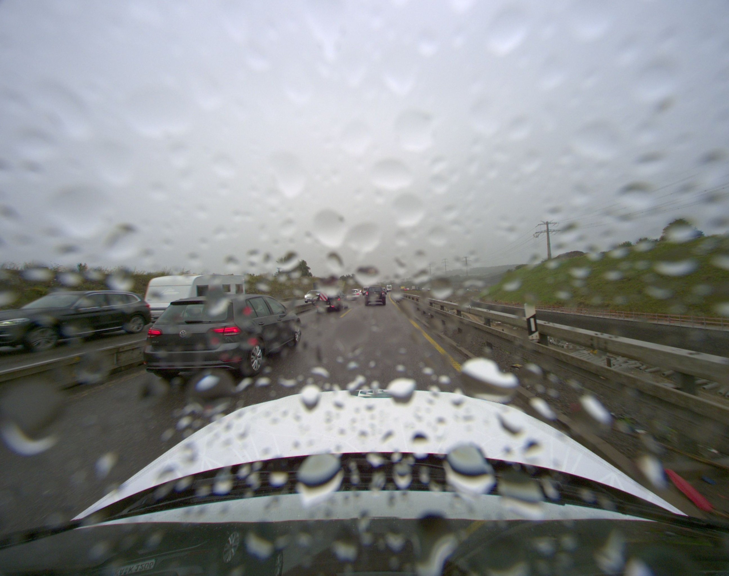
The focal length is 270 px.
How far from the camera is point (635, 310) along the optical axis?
46.4 metres

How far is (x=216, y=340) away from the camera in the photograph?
3.98 meters

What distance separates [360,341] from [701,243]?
82045 millimetres

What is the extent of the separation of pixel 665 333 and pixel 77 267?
6784 cm

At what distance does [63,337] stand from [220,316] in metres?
8.13

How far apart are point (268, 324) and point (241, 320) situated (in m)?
0.97

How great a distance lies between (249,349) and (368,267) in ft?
60.0

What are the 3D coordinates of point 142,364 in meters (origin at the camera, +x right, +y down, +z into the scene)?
(-3.18, 1.08, 3.82)

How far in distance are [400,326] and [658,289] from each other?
6191 cm

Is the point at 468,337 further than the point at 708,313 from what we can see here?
No

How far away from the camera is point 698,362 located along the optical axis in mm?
33554

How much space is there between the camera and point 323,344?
288 inches

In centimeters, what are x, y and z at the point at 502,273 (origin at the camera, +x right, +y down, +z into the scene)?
(204, -20, 419)

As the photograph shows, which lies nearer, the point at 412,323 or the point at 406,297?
the point at 412,323

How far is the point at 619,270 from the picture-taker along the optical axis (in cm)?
6414

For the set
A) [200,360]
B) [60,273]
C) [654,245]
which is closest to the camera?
[200,360]

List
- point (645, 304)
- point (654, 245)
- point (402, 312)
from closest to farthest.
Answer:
point (402, 312) → point (645, 304) → point (654, 245)

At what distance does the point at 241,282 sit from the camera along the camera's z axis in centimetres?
1820

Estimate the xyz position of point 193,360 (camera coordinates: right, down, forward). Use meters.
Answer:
(-2.47, 1.03, 3.82)

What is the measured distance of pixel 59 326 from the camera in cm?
808

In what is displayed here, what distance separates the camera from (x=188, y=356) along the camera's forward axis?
3868 mm

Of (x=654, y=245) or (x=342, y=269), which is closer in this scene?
(x=342, y=269)

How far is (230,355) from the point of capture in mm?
4040
